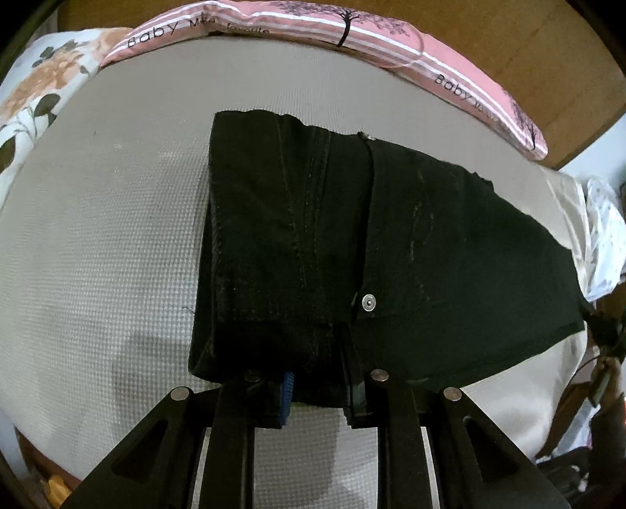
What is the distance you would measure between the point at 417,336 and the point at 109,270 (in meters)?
0.214

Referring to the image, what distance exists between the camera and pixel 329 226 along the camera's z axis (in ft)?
0.490

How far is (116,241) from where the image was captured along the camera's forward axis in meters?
0.128

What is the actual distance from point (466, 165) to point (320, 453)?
370 millimetres

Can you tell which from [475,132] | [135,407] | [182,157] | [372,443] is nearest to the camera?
[135,407]

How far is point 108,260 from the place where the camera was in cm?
12.1

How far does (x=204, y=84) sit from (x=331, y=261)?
24.9 centimetres

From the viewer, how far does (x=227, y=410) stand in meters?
0.058

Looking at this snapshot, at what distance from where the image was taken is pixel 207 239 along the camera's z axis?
142mm

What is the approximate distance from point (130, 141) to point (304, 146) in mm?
162

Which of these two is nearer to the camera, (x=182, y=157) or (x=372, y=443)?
(x=372, y=443)

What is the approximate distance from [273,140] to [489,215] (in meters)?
0.206

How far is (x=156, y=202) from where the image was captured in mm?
146

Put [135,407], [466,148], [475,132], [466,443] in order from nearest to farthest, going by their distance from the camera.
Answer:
[466,443]
[135,407]
[466,148]
[475,132]

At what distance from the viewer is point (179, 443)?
4.5 centimetres

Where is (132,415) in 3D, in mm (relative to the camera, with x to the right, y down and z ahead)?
(-110, 95, 92)

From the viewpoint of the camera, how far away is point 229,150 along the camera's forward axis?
0.394 ft

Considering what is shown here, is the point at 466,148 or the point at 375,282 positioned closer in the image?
the point at 375,282

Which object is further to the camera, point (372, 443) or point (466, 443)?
point (372, 443)

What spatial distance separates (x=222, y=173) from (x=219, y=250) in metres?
0.044

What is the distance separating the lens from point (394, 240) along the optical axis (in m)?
0.155

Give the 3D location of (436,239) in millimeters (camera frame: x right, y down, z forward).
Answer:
(93, -12, 166)

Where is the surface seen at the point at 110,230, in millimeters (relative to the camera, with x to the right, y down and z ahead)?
(-143, -19, 129)
